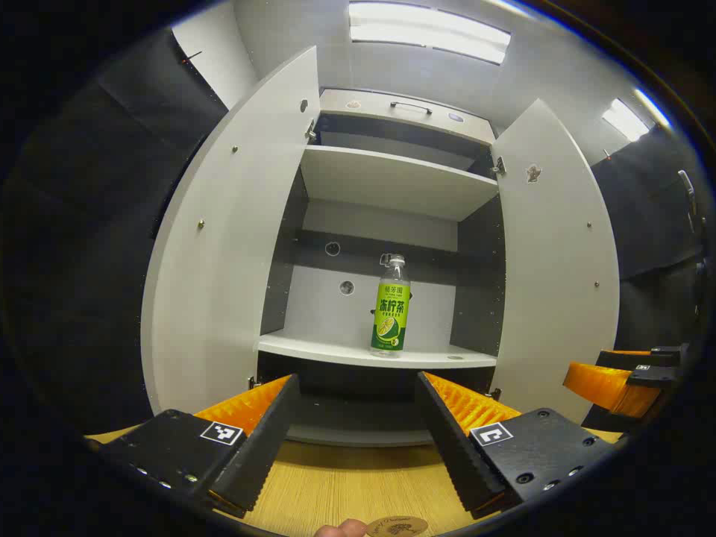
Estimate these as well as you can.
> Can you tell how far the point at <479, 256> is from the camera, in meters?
approximately 0.549 meters
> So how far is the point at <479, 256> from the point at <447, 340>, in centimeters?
approximately 29.8 centimeters
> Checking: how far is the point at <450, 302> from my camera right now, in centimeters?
approximately 66.3 centimeters
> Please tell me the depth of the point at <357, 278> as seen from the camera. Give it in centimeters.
approximately 64.9 centimeters
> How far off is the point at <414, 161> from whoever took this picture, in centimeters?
approximately 45.5 centimeters
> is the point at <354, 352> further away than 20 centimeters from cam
yes
